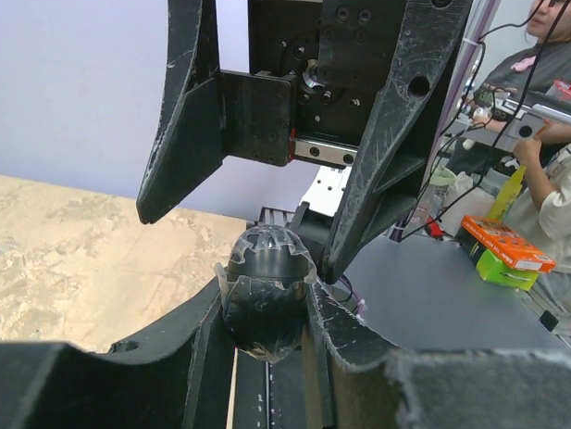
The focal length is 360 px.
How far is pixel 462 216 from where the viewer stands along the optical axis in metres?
0.86

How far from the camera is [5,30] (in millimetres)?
610

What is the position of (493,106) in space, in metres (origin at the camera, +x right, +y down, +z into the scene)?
(0.415, -0.216, 0.712)

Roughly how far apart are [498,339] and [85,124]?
2.698 feet

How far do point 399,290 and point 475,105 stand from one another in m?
0.41

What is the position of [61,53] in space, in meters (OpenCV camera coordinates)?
(-0.391, -0.281, 0.629)

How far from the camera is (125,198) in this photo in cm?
70.9

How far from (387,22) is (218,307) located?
0.13m

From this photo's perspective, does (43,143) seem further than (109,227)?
Yes

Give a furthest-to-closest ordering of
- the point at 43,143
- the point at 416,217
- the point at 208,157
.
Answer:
the point at 416,217 > the point at 43,143 > the point at 208,157

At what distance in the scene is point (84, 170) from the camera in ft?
2.37

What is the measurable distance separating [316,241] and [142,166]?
1.462 feet

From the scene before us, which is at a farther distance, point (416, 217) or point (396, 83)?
point (416, 217)

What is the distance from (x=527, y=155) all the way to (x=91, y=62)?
956 mm

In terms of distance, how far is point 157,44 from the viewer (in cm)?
63.0

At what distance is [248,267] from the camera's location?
0.10 meters

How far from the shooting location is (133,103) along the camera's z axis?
0.67 metres

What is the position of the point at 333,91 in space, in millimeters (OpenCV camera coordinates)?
(25, -65, 190)

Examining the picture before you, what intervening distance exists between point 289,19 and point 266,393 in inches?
14.66

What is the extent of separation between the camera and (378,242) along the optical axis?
2.557 feet

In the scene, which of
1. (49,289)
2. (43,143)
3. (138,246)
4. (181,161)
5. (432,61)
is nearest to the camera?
(432,61)

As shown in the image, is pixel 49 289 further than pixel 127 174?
No

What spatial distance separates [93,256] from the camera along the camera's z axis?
0.54 m
